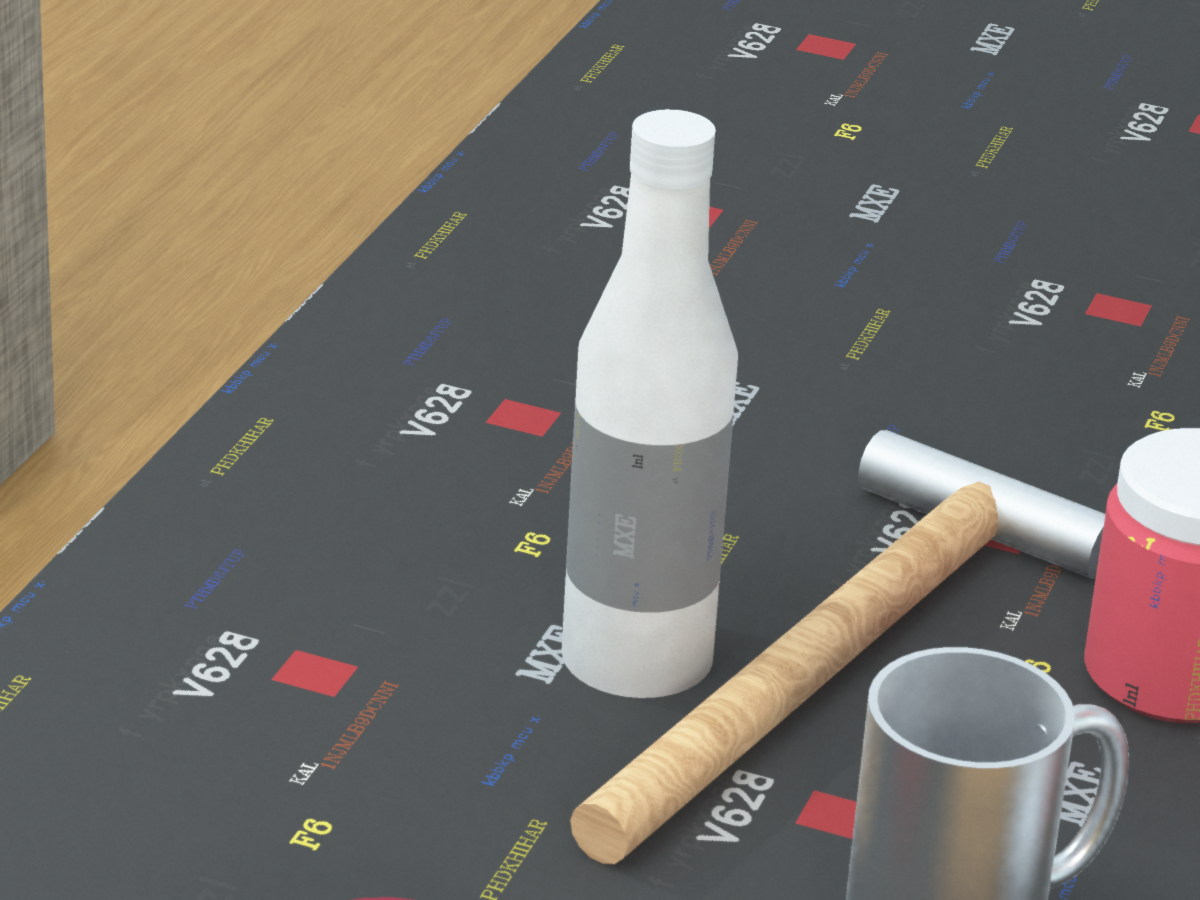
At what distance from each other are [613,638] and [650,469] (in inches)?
3.11

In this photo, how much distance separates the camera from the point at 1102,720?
3.969ft

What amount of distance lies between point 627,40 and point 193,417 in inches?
17.75

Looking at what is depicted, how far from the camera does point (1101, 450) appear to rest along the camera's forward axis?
5.066ft

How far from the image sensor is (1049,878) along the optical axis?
120.2cm

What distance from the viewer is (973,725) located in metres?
1.222

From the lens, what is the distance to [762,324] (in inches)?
63.97

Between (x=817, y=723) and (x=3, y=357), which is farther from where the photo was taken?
(x=3, y=357)

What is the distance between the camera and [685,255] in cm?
128.4

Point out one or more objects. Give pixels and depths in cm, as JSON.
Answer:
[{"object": "bottle", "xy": [652, 434], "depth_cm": 130.5}, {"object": "mug", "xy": [974, 807], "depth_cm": 115.9}]

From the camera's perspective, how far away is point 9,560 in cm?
255.4

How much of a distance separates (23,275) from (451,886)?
1405 millimetres

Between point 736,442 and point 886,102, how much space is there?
359 millimetres

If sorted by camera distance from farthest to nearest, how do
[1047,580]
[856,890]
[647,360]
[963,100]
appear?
[963,100] → [1047,580] → [647,360] → [856,890]

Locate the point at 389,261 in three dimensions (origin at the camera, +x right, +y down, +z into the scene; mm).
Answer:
(-99, -89, 1658)

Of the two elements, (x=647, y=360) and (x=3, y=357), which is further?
(x=3, y=357)

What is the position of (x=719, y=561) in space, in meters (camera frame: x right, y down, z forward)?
(0.046, 0.043, 1.360)

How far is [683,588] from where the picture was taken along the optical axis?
1.345 meters
